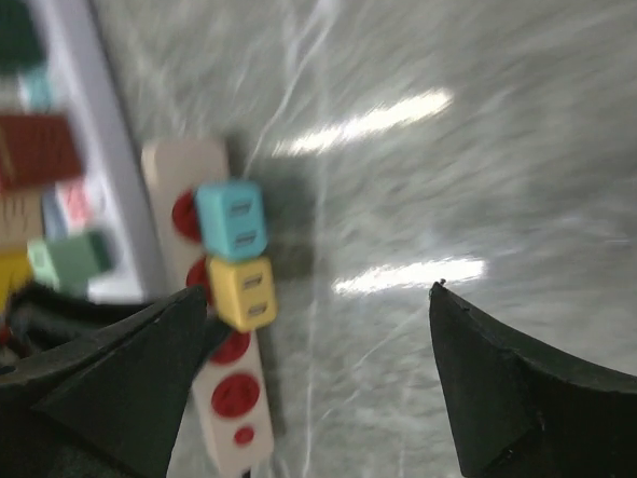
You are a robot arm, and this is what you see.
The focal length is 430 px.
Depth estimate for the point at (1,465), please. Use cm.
6.3 cm
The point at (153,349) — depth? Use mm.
108 mm
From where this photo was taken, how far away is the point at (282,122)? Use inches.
10.3 in
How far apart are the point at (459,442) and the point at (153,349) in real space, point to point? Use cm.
8.4 cm
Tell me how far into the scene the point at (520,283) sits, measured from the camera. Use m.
0.216 m
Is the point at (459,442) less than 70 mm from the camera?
nope
